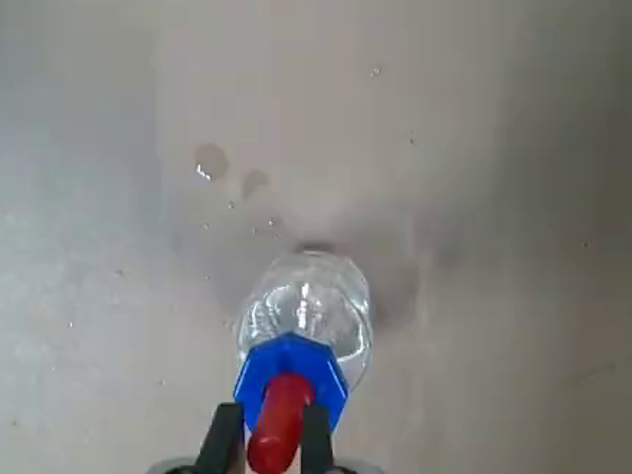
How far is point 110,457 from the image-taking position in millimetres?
301

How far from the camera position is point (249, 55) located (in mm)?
261

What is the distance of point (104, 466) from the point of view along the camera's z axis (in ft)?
0.990

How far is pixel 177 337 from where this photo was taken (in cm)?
28.6

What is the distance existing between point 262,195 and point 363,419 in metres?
0.126

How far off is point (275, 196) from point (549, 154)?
0.424 feet

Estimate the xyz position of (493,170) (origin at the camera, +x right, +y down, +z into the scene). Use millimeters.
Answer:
(83, -31, 262)

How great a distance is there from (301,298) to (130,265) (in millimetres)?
108

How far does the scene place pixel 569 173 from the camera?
0.852 feet

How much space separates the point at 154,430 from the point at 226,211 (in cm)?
12.6

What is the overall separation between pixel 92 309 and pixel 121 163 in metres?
0.078

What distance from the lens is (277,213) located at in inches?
10.71

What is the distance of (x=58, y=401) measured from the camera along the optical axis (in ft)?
0.975

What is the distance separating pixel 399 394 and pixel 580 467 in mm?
99

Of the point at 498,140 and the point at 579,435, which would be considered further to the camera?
the point at 579,435

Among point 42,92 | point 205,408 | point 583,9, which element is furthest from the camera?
point 205,408

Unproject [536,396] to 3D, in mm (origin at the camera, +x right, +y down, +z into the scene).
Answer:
(110, 80, 278)

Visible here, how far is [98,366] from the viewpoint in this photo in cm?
29.2

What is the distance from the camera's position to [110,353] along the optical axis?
0.291 m

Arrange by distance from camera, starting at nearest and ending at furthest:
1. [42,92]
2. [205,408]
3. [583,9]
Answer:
[583,9] → [42,92] → [205,408]

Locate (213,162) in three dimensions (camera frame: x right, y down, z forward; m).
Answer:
(-0.050, -0.036, 0.270)

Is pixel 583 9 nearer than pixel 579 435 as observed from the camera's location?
Yes

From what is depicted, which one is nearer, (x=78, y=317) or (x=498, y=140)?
(x=498, y=140)
